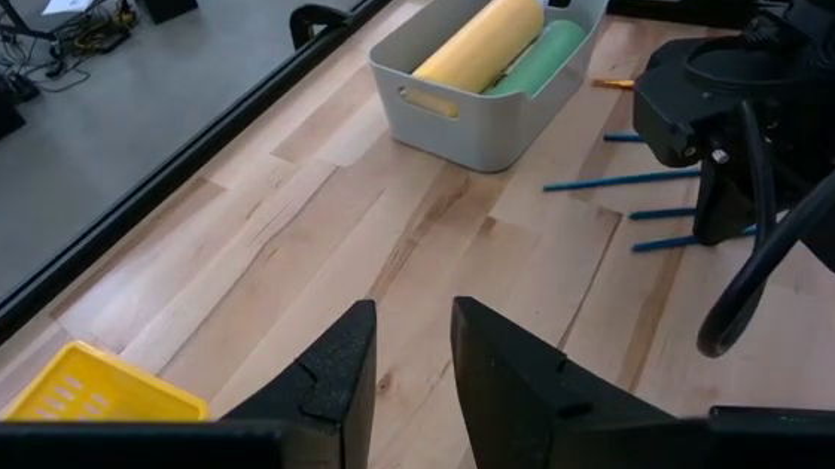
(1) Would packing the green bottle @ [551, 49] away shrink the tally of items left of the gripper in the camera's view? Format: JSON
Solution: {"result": "no"}
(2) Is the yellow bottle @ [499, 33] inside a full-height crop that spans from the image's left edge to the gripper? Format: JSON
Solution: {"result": "no"}
